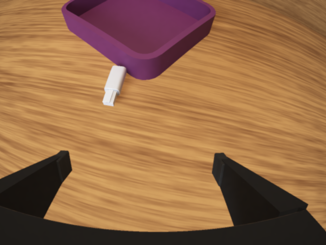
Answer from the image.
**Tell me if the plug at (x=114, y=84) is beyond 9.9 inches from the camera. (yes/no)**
no

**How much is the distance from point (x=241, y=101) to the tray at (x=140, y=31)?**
about 6.6 inches

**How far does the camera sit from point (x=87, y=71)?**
about 8.3 inches

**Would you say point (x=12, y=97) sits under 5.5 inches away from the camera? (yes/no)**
no

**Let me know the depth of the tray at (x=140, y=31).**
about 9.5 inches

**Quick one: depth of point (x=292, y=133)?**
about 7.9 inches

